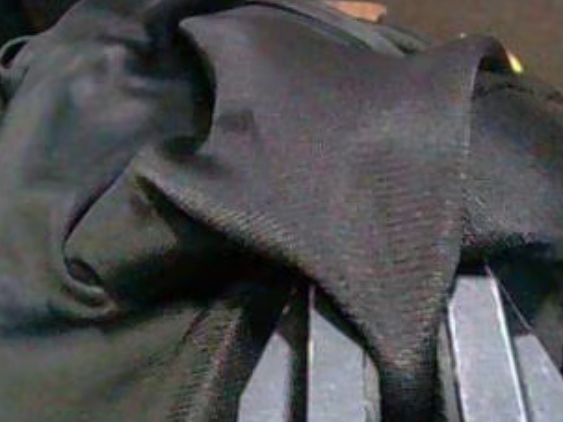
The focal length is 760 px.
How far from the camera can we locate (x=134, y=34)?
0.309 metres

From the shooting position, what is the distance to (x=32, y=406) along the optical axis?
162mm

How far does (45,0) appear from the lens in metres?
0.402

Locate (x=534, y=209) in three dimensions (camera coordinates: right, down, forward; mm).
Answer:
(32, 0, 96)

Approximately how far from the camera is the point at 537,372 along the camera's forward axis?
0.076m

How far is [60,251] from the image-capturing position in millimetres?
168

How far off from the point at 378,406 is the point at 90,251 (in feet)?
0.271

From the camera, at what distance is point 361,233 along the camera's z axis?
0.087 meters

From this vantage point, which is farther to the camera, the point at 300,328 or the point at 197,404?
the point at 197,404

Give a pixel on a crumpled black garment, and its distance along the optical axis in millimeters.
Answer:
[244,181], 102 millimeters

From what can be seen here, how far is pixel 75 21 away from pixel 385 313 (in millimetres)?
282

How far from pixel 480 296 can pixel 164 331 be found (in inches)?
2.76

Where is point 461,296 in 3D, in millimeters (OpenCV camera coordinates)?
(19, 9, 80)

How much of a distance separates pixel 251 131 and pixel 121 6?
242mm

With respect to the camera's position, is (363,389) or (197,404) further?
(197,404)

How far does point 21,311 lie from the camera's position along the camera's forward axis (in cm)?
17.2

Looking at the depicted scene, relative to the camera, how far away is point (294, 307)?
0.082 metres
